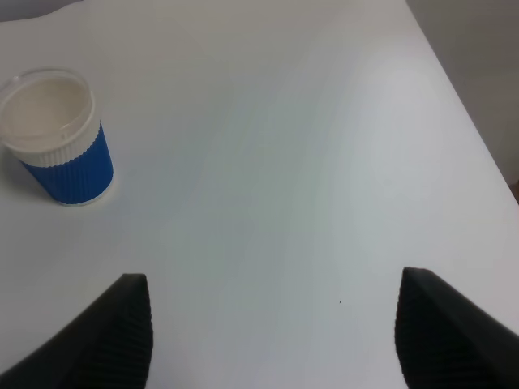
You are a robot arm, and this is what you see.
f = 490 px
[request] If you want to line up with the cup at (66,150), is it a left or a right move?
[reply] left
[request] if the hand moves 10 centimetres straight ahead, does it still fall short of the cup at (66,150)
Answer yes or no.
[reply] yes
